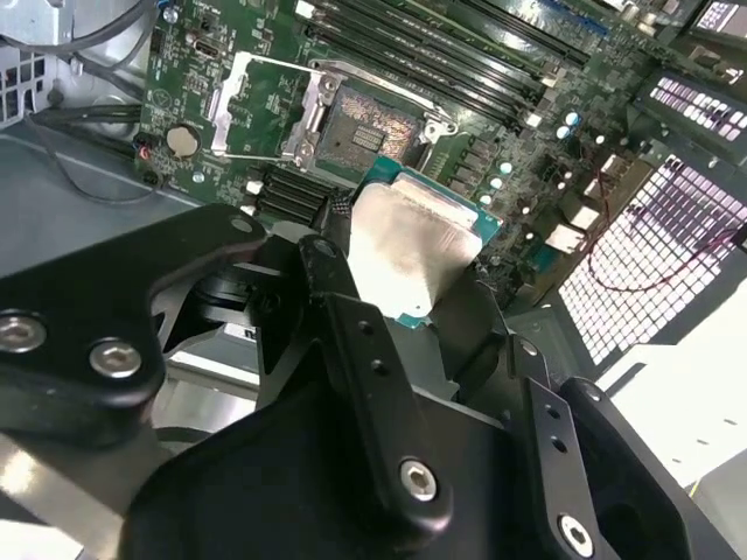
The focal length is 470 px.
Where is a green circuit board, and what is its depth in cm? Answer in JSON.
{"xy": [507, 67], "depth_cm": 27.7}
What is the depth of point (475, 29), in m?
0.266
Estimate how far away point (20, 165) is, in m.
0.289
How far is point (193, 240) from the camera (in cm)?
9.0
